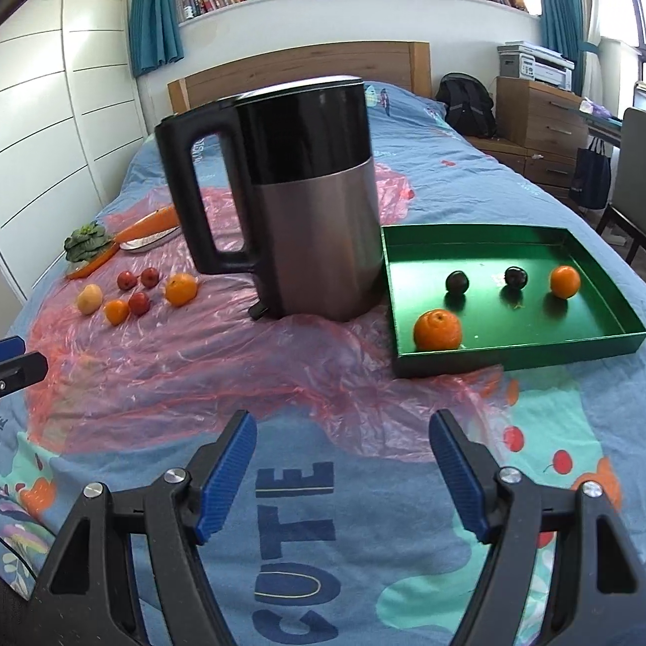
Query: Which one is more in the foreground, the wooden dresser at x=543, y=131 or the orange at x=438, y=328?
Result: the orange
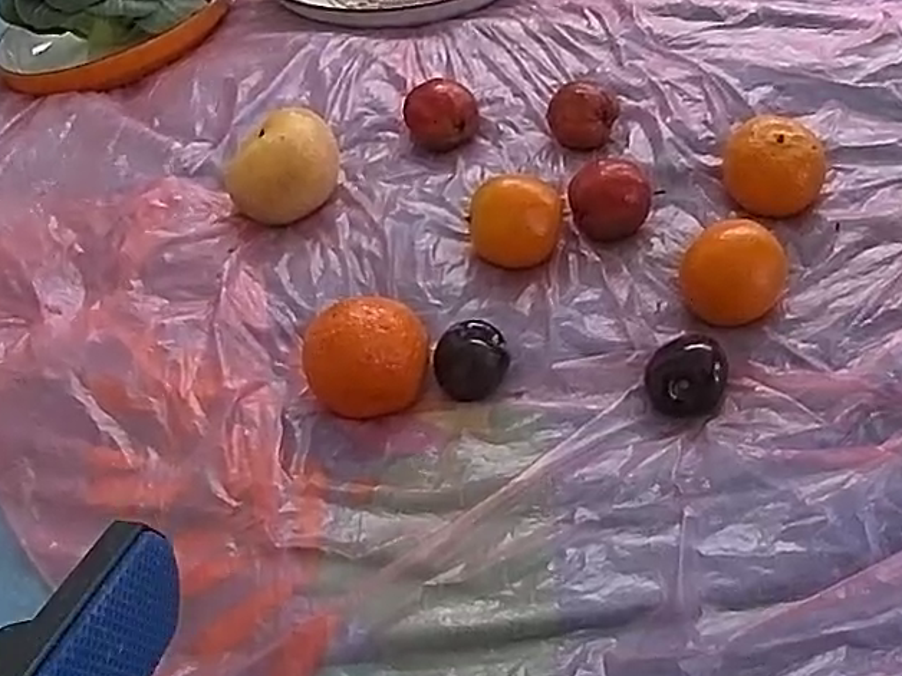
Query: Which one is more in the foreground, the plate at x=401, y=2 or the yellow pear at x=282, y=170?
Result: the yellow pear
